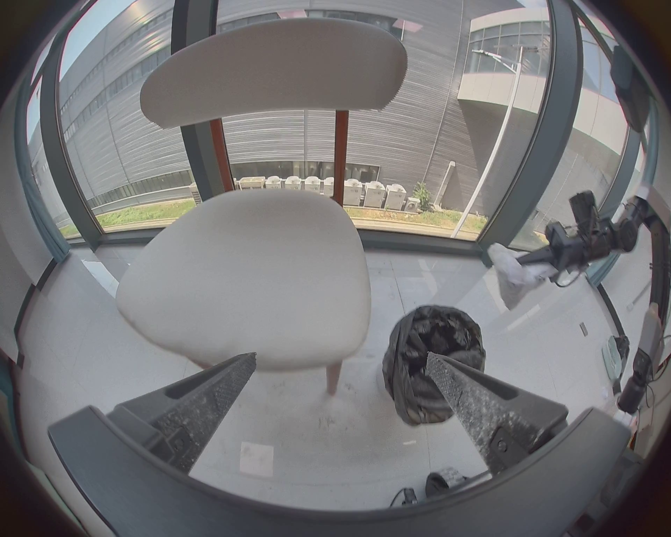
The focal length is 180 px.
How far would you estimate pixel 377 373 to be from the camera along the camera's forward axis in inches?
20.74

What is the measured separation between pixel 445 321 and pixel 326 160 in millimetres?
728

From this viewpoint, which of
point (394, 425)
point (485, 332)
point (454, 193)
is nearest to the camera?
point (394, 425)

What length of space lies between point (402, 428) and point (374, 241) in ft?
2.581

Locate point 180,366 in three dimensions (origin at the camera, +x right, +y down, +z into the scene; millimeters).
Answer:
(-526, 332, 455)

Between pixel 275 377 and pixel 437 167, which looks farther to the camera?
pixel 437 167

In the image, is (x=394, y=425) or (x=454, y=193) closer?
(x=394, y=425)

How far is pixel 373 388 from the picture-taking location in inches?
19.52

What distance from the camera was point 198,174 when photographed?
1.788 feet

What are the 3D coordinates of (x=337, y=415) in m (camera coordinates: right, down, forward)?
(0.009, 0.424, 0.438)

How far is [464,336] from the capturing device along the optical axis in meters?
0.370

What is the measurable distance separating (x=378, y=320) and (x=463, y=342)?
0.327 m

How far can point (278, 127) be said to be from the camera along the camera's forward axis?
58.7 cm

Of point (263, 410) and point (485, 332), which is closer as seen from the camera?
point (263, 410)

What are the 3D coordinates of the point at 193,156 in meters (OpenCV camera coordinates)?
(-0.514, -0.408, 0.490)

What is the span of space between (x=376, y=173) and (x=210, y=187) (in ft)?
2.268

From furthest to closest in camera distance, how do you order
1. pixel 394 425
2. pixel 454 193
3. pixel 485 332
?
1. pixel 454 193
2. pixel 485 332
3. pixel 394 425

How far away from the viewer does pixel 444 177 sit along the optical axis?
2.402 feet

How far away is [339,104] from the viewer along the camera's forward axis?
26.4 centimetres

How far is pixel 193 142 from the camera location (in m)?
0.450

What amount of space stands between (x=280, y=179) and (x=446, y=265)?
937mm

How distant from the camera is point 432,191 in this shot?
0.786 meters

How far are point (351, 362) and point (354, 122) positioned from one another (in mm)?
872
